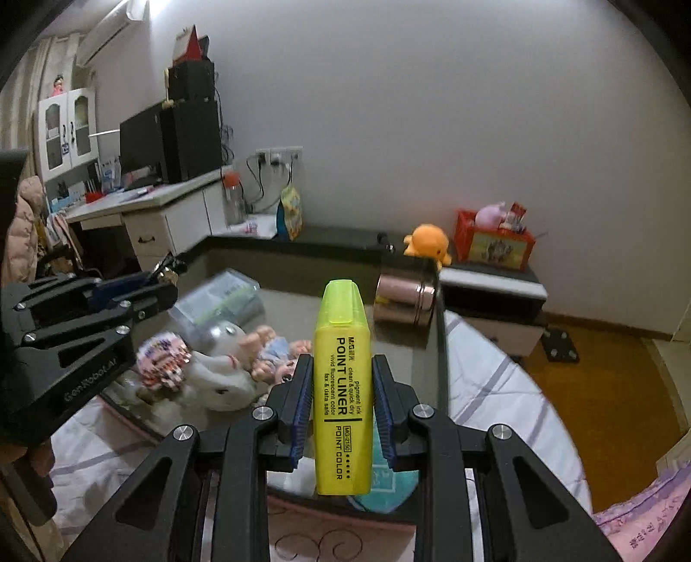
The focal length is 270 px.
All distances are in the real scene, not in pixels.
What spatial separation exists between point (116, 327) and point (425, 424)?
149mm

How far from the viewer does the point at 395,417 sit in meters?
0.074

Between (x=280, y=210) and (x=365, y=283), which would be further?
(x=280, y=210)

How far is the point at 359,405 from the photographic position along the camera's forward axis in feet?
0.321

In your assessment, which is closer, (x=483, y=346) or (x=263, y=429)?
(x=263, y=429)

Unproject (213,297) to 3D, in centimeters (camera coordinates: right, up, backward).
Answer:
(-12.0, -0.1, -23.4)

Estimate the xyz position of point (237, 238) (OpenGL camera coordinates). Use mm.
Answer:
(-123, 70, -299)

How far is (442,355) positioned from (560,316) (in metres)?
1.635

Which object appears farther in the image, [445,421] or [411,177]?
[411,177]

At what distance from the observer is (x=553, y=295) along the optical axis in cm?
116.7

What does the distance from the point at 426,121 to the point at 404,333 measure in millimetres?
1042

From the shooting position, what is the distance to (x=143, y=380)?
0.168 meters

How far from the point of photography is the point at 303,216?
126.7 cm

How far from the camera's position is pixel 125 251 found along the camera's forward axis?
1.765m

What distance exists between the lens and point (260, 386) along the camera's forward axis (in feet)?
0.541

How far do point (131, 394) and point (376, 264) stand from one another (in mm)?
259

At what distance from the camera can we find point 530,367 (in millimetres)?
1011

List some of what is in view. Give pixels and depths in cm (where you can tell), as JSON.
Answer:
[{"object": "pink metallic canister", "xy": [404, 298], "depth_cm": 23.0}, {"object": "clear plastic lidded box", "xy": [218, 298]}, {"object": "white plush rabbit", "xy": [225, 381], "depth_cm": 15.3}]
